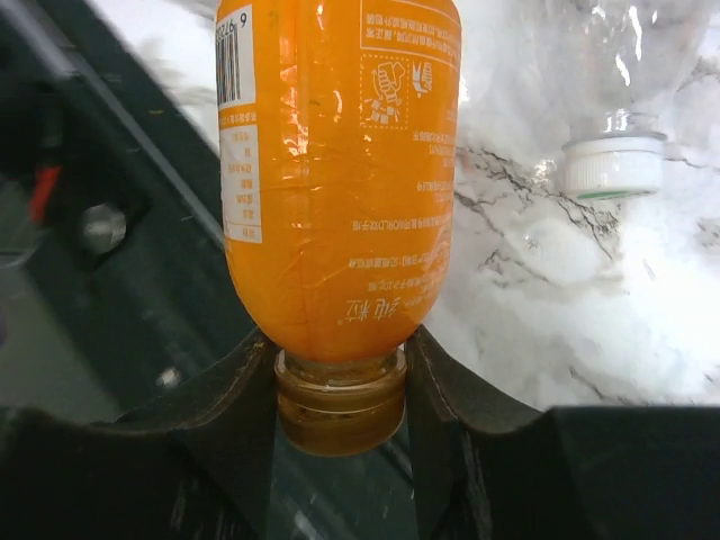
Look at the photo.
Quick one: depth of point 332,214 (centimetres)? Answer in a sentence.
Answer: It's roughly 9.8 centimetres from the lens.
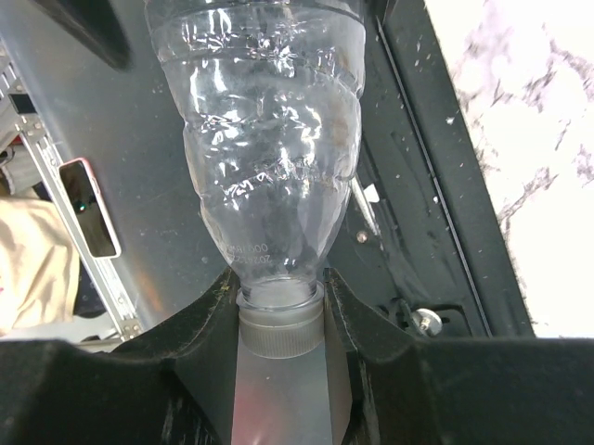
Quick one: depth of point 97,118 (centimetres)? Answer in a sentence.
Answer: It's roughly 48.5 centimetres from the lens.
